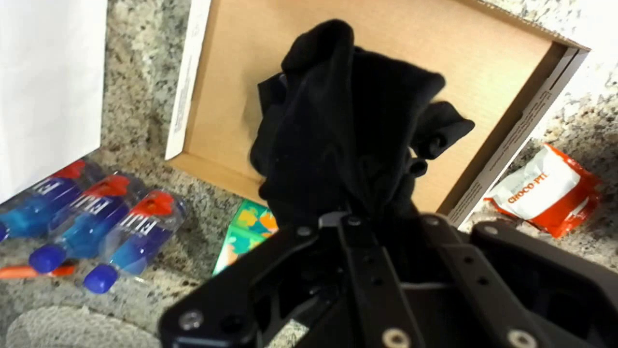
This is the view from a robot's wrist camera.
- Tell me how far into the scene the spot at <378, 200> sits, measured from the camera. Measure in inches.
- 5.4 inches
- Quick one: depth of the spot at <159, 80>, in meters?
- 0.471 meters
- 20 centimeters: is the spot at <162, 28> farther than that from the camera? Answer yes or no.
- Yes
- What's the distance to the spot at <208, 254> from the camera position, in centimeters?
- 57.4 centimeters
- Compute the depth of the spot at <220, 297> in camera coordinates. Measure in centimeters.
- 9.0 centimeters
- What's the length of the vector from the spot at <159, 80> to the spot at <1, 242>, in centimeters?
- 31.6 centimeters
